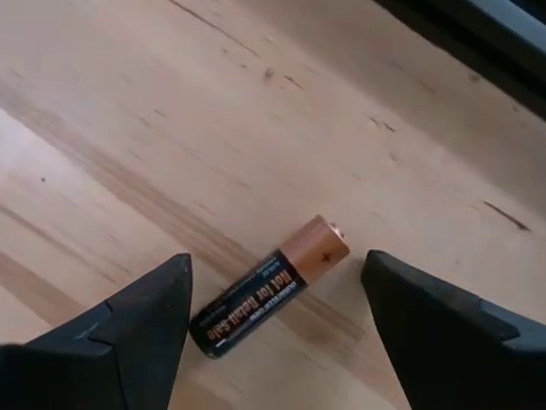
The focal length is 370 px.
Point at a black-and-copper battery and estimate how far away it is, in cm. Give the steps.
Pixel: (267, 288)
Opposite edges: (196, 346), (338, 229)
Size in the image = sqrt((338 - 196)^2 + (346 - 229)^2) = 184 px
True size: about 5.2 cm
Distance from the camera = focal length * true size / size in the image = 370 * 5.2 / 184 = 10.5 cm
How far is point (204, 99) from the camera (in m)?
0.11
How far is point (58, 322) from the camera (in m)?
0.11
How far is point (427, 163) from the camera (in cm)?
10.6
